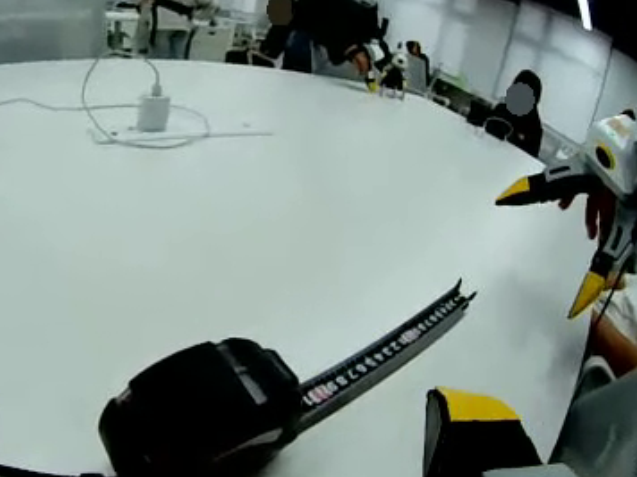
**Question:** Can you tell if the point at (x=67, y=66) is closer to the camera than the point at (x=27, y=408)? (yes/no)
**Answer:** no

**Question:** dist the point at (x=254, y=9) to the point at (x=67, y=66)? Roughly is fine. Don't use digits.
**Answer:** five hundred thirty-seven centimetres

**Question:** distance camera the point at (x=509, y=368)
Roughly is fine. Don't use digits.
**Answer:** thirty-two centimetres

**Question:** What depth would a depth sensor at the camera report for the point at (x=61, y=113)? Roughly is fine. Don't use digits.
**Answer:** forty-seven centimetres

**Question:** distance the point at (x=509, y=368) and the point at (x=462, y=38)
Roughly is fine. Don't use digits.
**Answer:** five hundred forty-nine centimetres

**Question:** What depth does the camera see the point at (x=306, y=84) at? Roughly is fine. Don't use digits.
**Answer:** one hundred sixteen centimetres

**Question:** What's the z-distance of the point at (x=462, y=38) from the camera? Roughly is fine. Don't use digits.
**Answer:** four hundred fifty-seven centimetres

